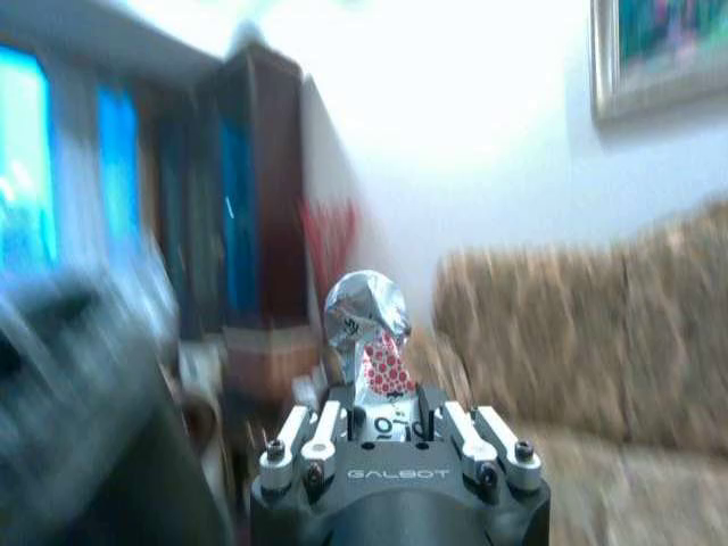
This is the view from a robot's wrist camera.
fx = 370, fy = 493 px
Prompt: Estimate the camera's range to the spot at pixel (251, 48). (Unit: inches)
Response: 75.0

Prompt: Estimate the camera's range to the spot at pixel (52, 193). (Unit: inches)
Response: 96.7

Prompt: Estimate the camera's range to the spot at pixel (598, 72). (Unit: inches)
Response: 46.2

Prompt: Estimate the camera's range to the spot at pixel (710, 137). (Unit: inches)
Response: 40.3

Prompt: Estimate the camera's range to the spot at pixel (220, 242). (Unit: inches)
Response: 86.3

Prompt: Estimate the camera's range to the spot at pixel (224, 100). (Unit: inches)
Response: 82.0

